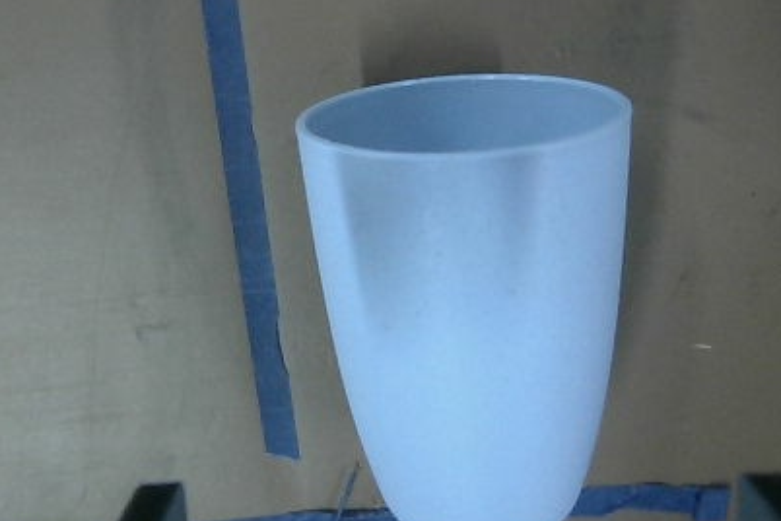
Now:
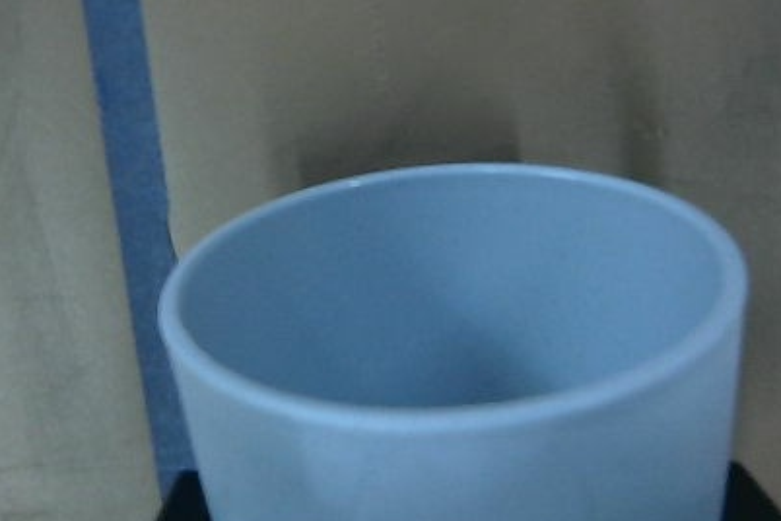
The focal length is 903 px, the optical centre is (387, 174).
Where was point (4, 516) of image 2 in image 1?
[140, 328]
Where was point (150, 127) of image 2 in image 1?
[240, 58]
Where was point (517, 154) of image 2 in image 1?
[477, 71]
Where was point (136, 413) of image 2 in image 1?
[230, 253]
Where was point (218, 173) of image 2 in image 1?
[284, 88]
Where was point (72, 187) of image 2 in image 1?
[190, 99]
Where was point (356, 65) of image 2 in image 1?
[372, 14]
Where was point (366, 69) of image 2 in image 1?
[378, 16]
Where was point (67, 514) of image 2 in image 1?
[182, 326]
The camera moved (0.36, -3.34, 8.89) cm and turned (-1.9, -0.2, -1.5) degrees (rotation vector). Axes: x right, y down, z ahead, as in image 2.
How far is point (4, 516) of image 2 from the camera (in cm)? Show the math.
Match in image 1: (140, 328)
Lens distortion: small
With the camera's turn undone = (140, 328) rotated by (1.9, 0.2, 1.5) degrees = (141, 291)
Parallax in y = 291 - 516 = -225 px
Pixels from centre = 291 - 174 = 117 px
Depth = (focal length * move down - pixels from centre * move ahead) / parallax = (903 * (-3.34) - 117 * 8.89) / (-225) = (-3016.02 - 1040.13) / (-225) = -4056.15 / (-225) = 18.0 cm
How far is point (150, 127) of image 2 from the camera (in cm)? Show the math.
Match in image 1: (240, 58)
Lens distortion: small
With the camera's turn undone = (240, 58) rotated by (1.9, 0.2, 1.5) degrees = (246, 24)
Parallax in y = 24 - 127 = -103 px
Pixels from centre = 24 - 174 = -150 px
Depth = (focal length * move down - pixels from centre * move ahead) / parallax = (903 * (-3.34) - (-150) * 8.89) / (-103) = (-3016.02 - (-1333.5)) / (-103) = -1682.52 / (-103) = 16.3 cm
